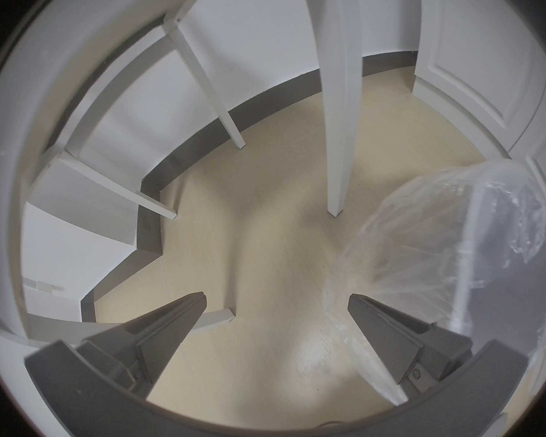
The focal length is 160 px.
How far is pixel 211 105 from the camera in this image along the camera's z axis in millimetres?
339

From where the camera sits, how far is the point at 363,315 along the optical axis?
0.241 ft

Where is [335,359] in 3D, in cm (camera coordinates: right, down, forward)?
(11.9, 26.8, 22.5)

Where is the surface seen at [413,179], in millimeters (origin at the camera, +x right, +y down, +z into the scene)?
(334, -94, 293)

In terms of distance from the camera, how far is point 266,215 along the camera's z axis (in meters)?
0.379

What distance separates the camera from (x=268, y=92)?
0.440 m

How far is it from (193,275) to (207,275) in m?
0.051

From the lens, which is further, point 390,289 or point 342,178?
point 390,289

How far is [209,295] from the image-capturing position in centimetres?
35.2

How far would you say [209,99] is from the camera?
32.3 cm

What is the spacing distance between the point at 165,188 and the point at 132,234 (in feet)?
0.824

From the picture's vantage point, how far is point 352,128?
0.130 metres

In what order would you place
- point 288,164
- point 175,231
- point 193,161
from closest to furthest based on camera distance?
point 288,164
point 175,231
point 193,161

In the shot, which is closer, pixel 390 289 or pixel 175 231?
pixel 390 289

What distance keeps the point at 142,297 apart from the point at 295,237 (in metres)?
0.564

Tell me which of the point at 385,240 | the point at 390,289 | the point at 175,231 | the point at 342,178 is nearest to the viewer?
the point at 342,178

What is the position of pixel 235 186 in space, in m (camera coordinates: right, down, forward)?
(-0.108, -0.092, 0.442)

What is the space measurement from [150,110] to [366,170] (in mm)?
618

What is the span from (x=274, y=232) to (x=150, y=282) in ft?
1.499

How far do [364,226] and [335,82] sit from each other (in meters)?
0.280

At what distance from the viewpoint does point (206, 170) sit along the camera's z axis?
0.510 metres

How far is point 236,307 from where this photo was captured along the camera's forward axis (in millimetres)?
322
